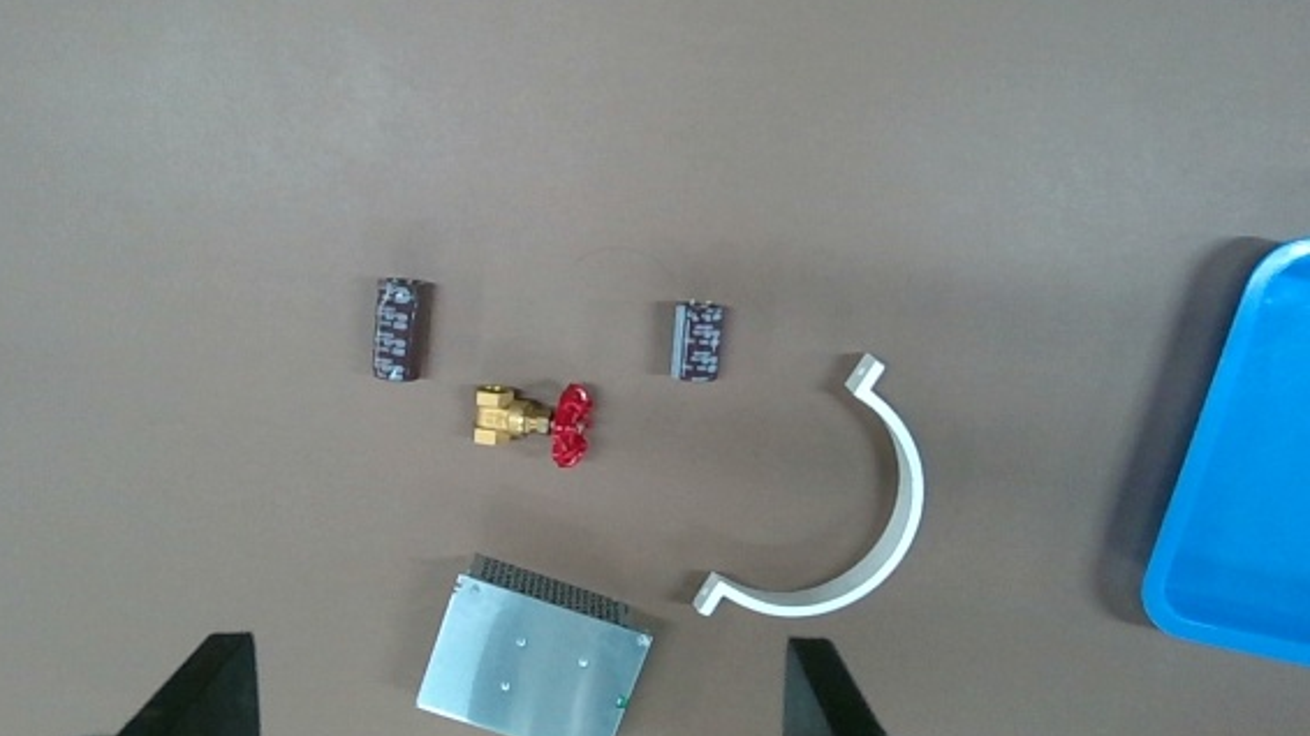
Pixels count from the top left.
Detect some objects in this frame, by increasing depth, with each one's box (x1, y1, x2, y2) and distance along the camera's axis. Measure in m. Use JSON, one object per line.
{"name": "brass valve", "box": [474, 384, 553, 447], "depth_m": 0.562}
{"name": "blue plastic tray", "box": [1143, 241, 1310, 664], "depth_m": 0.592}

